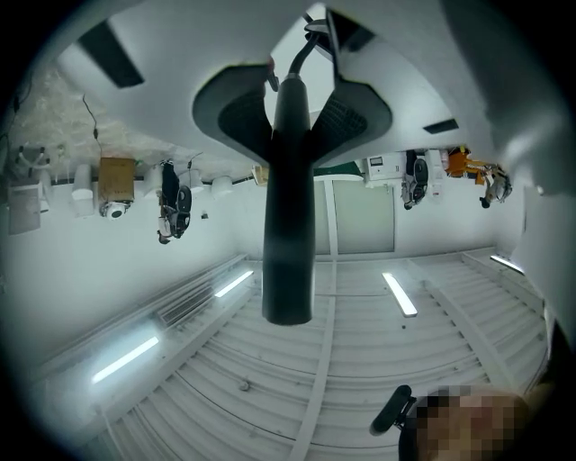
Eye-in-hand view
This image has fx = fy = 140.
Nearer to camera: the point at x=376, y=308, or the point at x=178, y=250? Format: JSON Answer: {"result": "point at x=376, y=308"}
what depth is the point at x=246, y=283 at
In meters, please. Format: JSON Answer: {"result_m": 3.28}
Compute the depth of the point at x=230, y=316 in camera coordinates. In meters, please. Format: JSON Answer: {"result_m": 2.19}
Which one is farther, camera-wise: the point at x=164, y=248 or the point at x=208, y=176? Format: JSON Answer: {"result": "point at x=208, y=176"}
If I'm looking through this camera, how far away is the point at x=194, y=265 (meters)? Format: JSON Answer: {"result_m": 3.24}
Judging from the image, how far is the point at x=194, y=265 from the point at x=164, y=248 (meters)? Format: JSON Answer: {"result_m": 0.95}
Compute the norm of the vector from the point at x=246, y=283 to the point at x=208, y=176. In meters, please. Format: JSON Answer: {"result_m": 3.09}
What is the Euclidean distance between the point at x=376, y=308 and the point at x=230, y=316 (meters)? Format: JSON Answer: {"result_m": 2.63}
